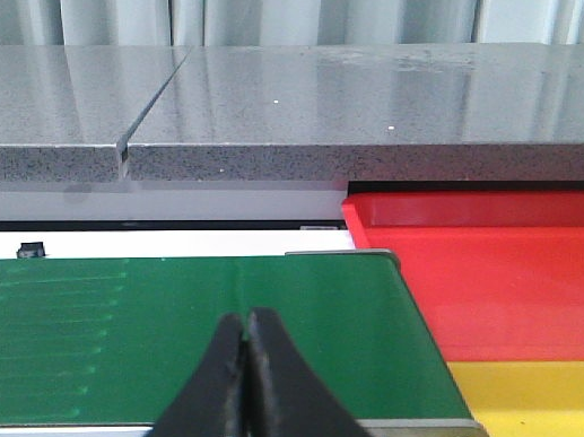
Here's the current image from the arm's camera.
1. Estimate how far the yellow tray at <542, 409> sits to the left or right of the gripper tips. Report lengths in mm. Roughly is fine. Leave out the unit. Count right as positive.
175
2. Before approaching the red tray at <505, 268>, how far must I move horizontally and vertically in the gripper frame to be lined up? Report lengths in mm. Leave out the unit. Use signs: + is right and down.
(228, 152)
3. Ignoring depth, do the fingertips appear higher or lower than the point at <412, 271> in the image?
Lower.
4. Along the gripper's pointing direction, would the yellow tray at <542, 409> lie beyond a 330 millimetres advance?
No.
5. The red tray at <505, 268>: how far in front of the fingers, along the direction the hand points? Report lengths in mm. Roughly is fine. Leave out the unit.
334
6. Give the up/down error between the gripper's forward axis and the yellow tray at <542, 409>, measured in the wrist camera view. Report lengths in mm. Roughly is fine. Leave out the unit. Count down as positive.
158
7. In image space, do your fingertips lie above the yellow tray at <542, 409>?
Yes.
